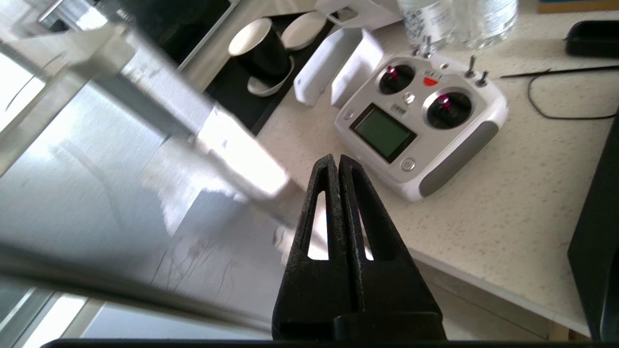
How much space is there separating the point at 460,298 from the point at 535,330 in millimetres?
208

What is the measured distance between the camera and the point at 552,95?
36.1cm

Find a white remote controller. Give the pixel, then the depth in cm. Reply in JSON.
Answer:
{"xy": [420, 121], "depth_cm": 36.4}

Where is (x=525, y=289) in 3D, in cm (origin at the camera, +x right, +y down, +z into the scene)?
(19.3, 10.5, 28.0)

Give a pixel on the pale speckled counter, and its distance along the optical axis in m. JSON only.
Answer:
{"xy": [507, 208], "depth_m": 0.321}

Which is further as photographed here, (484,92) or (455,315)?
(455,315)

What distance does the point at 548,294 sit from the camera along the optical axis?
0.889 ft

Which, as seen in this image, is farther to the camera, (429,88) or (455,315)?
(455,315)

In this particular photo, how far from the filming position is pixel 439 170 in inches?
13.48

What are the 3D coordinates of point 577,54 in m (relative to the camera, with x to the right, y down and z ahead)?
(0.318, -0.142, 0.373)

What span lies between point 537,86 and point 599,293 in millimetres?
245

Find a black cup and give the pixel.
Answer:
[261, 52]

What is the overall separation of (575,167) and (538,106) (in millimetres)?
89

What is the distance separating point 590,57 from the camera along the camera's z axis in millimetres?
365

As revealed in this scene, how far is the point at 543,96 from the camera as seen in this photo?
367mm

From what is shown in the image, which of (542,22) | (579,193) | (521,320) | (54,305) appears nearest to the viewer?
(579,193)

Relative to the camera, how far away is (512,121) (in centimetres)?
36.8

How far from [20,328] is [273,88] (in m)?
0.69

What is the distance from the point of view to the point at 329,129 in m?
0.51

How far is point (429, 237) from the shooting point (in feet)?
1.12
